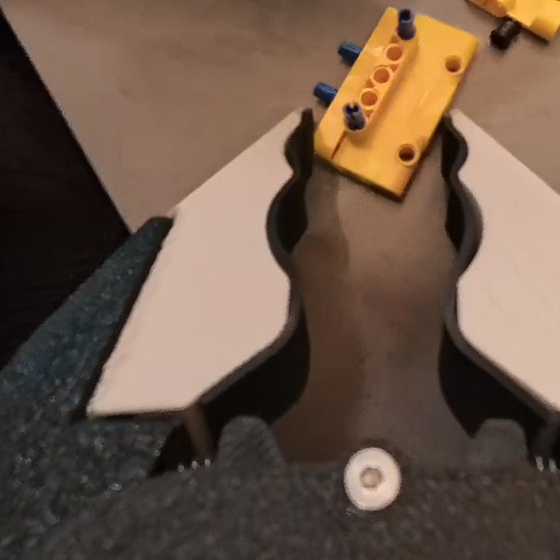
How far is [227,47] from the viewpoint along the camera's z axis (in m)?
0.162

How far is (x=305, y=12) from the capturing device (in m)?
0.156

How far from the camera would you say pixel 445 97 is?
0.446 feet

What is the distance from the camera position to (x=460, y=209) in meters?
0.104

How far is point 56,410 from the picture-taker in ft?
0.244

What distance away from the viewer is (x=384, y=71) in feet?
0.457

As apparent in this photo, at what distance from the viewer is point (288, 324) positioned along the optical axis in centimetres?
7.7

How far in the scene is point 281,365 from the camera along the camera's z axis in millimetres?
75

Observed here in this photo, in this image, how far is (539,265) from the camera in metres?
0.078
